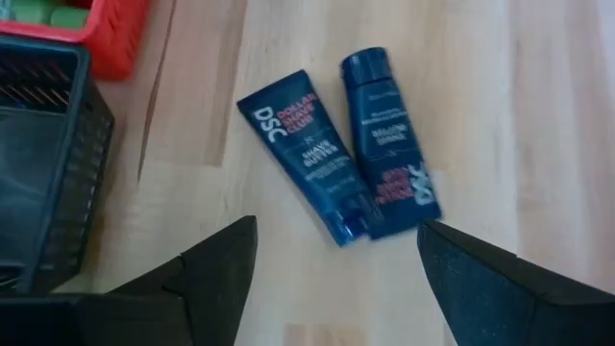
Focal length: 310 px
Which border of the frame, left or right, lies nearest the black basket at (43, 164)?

Left.

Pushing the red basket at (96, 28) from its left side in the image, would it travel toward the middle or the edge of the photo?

The middle.

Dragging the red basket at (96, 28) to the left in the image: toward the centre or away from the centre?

Away from the centre.

